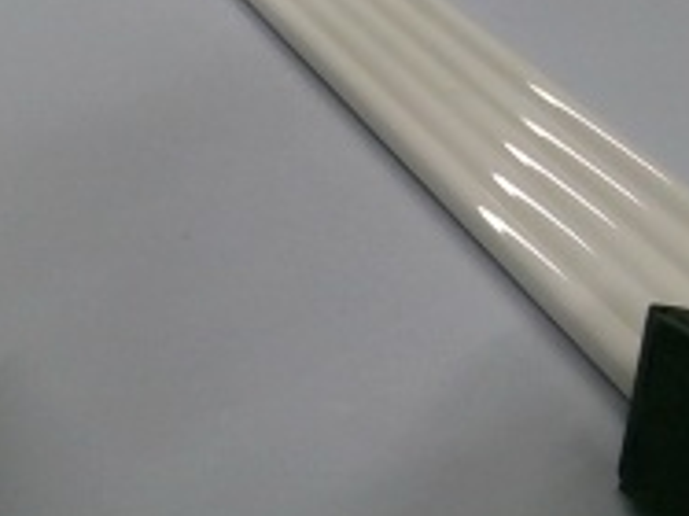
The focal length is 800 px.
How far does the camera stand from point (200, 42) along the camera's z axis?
12.9cm

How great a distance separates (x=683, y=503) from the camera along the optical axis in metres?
0.08

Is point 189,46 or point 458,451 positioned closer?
point 458,451

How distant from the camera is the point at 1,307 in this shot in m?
0.10

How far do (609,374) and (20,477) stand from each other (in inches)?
2.94

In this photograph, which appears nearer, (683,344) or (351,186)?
(683,344)

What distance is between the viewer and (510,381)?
10.6 cm

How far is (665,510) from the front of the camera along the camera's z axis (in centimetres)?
8.3

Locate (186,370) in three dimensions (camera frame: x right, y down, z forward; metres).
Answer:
(-0.020, 0.014, 0.099)

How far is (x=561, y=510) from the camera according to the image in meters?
0.10

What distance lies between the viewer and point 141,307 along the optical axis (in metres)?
0.10

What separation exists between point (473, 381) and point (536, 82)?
0.05m

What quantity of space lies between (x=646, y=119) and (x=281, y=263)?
2.53 inches

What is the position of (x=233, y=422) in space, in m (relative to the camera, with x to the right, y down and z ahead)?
(-0.014, 0.020, 0.096)

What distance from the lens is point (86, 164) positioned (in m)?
0.11

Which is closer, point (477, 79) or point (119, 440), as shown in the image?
point (119, 440)

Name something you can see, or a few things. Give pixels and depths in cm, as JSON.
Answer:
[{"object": "chopsticks", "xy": [458, 164], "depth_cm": 12.0}]
